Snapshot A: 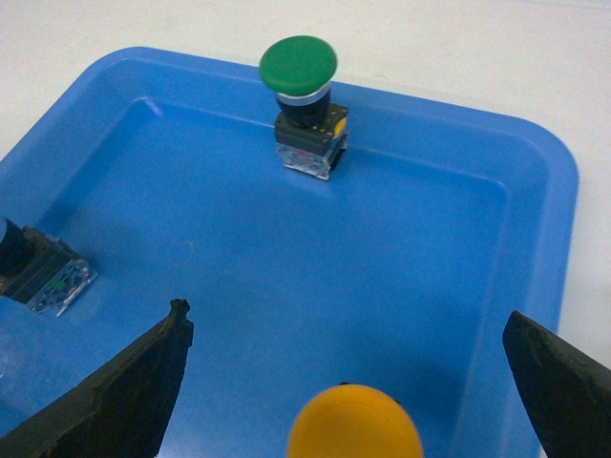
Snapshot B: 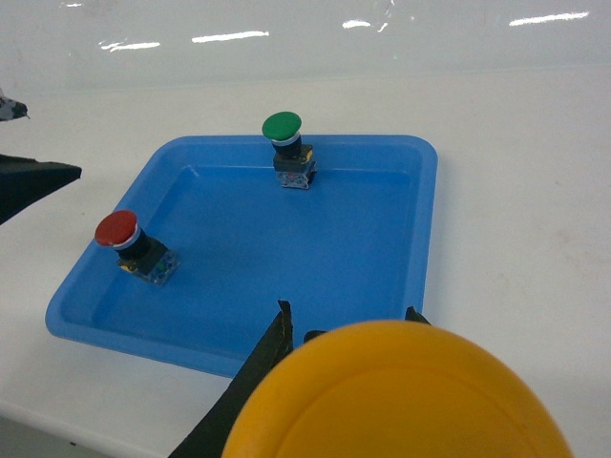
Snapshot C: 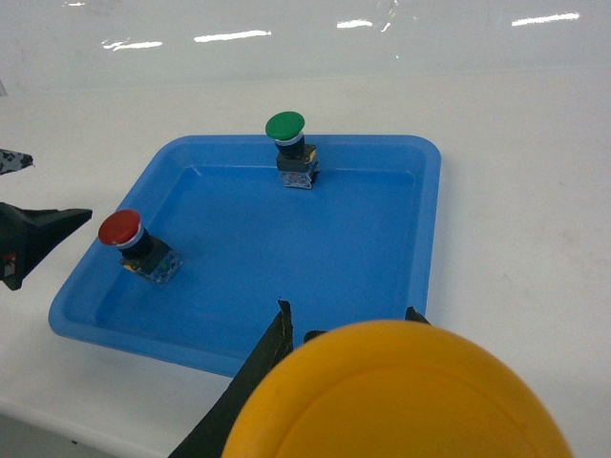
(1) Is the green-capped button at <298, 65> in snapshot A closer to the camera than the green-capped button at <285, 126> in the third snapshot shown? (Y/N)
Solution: Y
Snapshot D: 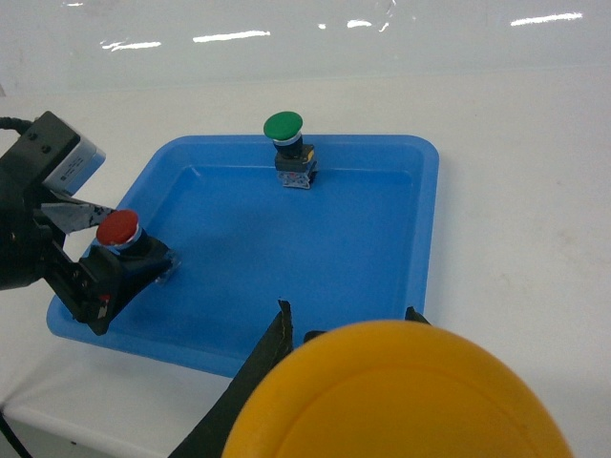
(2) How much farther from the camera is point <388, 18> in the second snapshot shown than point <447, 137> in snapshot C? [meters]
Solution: 0.080 metres
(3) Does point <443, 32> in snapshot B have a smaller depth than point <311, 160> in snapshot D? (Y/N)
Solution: N
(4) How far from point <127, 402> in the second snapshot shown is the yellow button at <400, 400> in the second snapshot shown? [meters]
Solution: around 0.314 metres
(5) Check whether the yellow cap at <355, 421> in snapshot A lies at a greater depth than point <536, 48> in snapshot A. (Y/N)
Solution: N
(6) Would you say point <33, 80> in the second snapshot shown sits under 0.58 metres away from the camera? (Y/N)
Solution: N
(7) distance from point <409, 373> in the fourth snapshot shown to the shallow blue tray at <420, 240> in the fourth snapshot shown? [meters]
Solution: around 0.247 metres
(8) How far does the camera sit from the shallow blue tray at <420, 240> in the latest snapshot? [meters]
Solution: around 0.302 metres
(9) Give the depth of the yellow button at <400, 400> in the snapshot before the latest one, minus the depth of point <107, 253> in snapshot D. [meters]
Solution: -0.237 metres
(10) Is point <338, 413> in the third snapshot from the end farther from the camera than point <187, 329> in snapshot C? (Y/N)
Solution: N
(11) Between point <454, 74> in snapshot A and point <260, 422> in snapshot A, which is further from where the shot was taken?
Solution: point <454, 74> in snapshot A
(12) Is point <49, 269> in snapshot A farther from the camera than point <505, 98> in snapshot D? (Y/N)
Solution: N
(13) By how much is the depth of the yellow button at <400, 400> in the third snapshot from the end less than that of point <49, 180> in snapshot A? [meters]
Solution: 0.197 metres
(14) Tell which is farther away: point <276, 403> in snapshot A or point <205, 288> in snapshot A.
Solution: point <205, 288> in snapshot A
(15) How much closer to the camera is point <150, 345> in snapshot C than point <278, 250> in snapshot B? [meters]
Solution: 0.065 metres
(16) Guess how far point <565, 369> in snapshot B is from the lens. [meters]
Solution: around 0.254 metres
